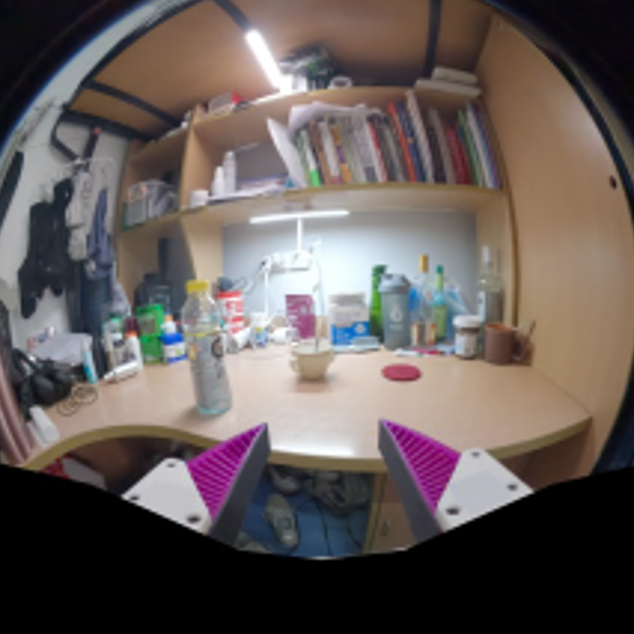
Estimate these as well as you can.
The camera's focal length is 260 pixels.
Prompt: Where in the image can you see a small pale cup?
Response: (x=311, y=361)

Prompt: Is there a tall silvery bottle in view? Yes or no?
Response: Yes.

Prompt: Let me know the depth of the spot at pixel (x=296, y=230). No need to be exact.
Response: 942 mm.

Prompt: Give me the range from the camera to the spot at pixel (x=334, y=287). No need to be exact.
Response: 1000 mm.

